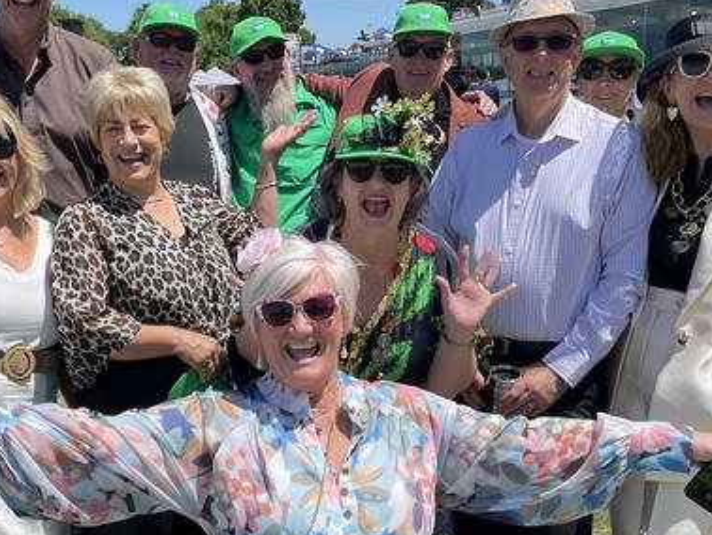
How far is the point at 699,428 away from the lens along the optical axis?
299cm

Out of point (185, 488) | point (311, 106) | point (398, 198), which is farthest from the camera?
point (311, 106)

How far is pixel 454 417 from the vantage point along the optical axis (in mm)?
2295

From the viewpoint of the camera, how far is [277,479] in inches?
80.9

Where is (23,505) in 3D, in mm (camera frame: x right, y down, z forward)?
(-764, 548, 2055)

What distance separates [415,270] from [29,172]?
1.26 m

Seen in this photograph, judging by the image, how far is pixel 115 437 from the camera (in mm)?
2083

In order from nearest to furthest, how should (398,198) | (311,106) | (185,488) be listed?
1. (185,488)
2. (398,198)
3. (311,106)

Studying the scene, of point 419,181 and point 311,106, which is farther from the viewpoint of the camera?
point 311,106

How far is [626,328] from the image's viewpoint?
3.18m

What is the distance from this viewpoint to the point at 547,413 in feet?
10.4

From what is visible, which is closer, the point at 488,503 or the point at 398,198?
the point at 488,503

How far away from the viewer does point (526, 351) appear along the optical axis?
10.5 feet

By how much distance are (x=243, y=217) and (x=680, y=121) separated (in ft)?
5.00

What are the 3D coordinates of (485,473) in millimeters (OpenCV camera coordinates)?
(312, 501, 2266)

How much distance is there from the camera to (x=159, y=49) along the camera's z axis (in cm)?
418

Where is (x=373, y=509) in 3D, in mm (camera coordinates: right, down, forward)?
(41, 548, 2085)

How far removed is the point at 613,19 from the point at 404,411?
44816mm

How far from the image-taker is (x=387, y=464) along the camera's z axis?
7.04 ft

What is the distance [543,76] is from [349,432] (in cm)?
160

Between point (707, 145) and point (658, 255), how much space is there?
1.24 feet

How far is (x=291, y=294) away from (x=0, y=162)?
1.20 metres
